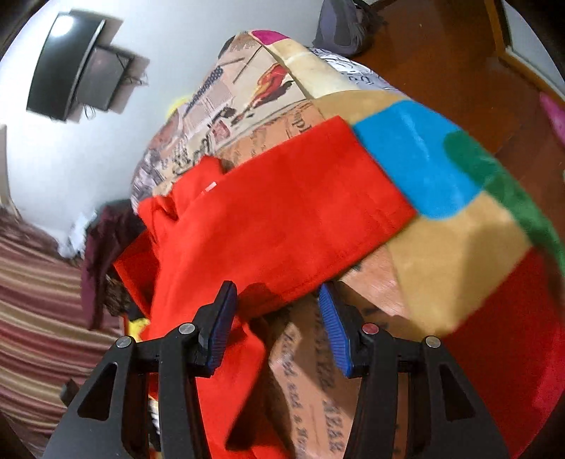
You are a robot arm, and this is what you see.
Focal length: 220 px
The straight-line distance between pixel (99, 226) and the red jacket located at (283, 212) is four hundred forty-one millimetres.
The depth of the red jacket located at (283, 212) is one hundred thirty-one millimetres.
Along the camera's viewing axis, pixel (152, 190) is five hundred eighty-six millimetres out.
